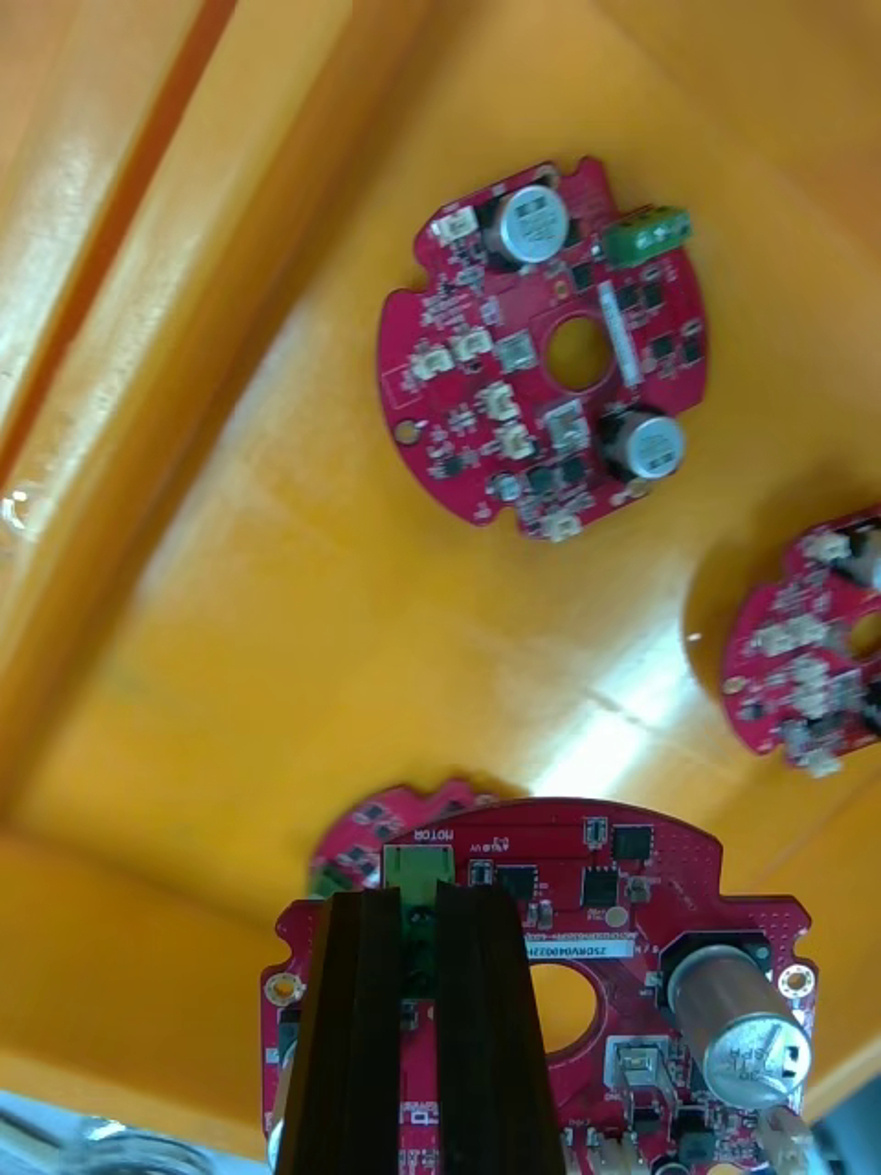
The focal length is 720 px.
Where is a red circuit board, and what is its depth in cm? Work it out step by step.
Position in the image: (448, 434)
Endpoints: (464, 196), (619, 507)
Size in the image = sqrt((619 - 464)^2 + (507 - 196)^2) = 347 px
Real size ≈ 9.2 cm
Distance from the camera = focal length * real size / size in the image = 720 * 9.2 / 347 = 19.1 cm
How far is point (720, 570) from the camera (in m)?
0.23
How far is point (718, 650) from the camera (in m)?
0.24
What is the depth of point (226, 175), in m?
0.12
